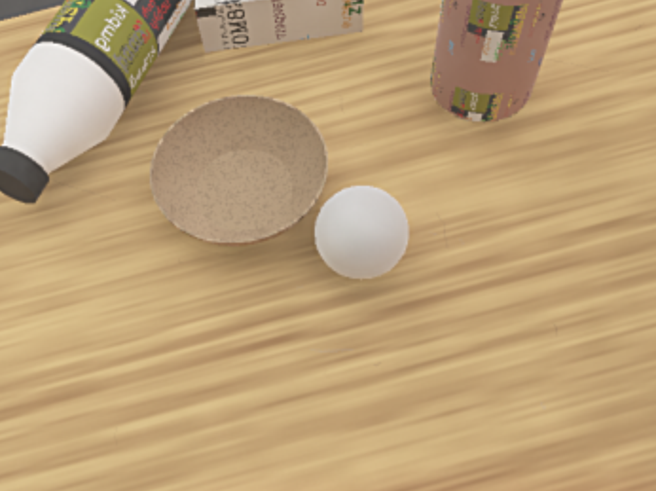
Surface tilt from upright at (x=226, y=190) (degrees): 90
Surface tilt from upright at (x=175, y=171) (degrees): 45
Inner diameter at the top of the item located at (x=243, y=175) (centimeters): 8.6
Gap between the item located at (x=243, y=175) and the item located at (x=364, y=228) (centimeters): 0.5
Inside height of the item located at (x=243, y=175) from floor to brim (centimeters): 2.1
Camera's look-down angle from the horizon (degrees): 60
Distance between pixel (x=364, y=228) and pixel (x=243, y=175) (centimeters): 9.2
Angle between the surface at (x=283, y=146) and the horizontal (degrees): 37
